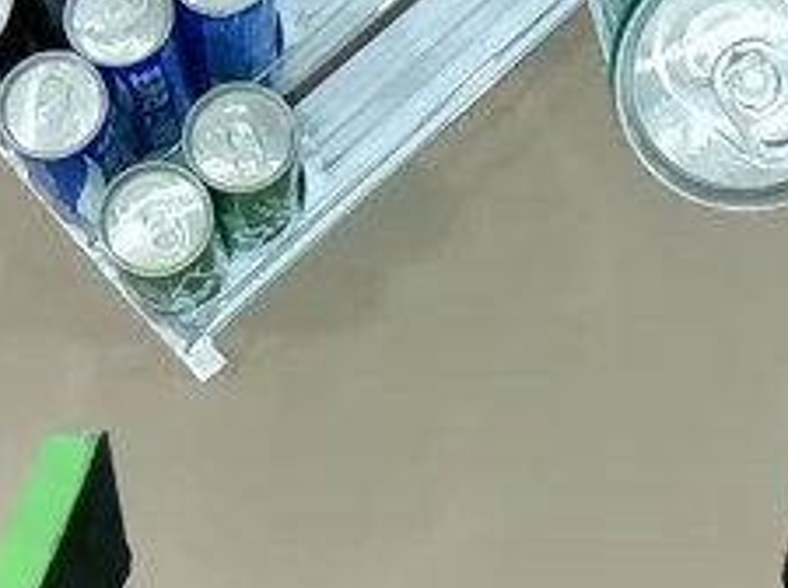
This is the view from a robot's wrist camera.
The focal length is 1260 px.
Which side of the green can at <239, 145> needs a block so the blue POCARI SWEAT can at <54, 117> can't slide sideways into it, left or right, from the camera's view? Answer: left
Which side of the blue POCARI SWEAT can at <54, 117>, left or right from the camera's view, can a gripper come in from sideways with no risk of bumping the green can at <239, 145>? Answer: left
